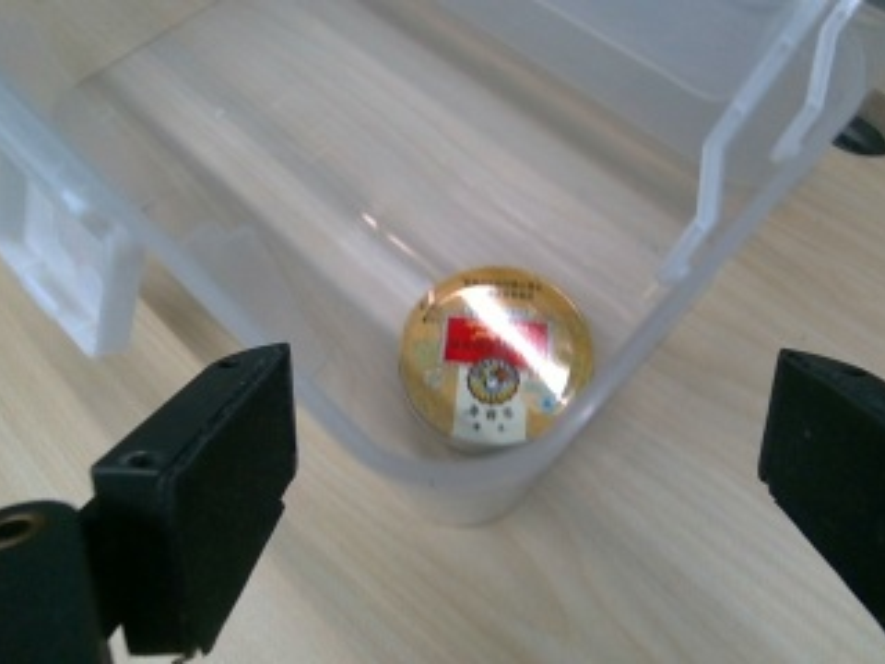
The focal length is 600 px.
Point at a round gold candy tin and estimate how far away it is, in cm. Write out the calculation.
Pixel: (496, 341)
Opposite edges: (434, 424), (549, 286)
Span in the image = sqrt((549 - 434)**2 + (424 - 286)**2) = 180 px
Physical span ~ 6.9 cm
Distance from the camera = focal length * physical span / span in the image = 600 * 6.9 / 180 = 23.0 cm
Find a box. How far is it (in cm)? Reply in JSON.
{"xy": [330, 148], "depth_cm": 29.2}
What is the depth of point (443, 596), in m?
0.21
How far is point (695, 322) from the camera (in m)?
0.25
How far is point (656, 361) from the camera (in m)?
0.24
